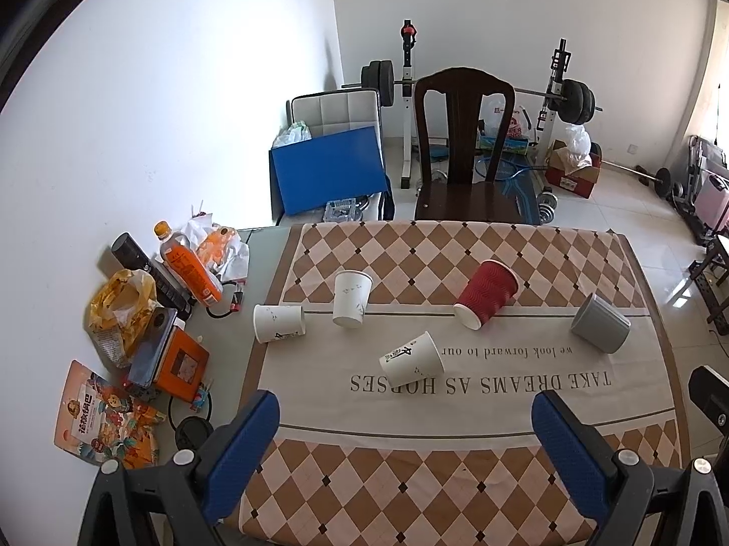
Given a 10 cm finger opening, is the toppled paper cup too wide?
[1] Yes
[2] No
2
which way should the printed lettering move sideways to be horizontally centered in the image? choose one please.
[1] right
[2] left
2
Which 3D move takes the printed lettering @ column 483, row 382 to the toppled paper cup @ column 412, row 359, stated as camera left/right, up/down and forward/back distances?
[1] left by 12 cm / up by 5 cm / back by 3 cm
[2] left by 12 cm / down by 5 cm / back by 3 cm
[3] right by 12 cm / up by 5 cm / back by 3 cm
[4] right by 12 cm / down by 5 cm / back by 3 cm
1
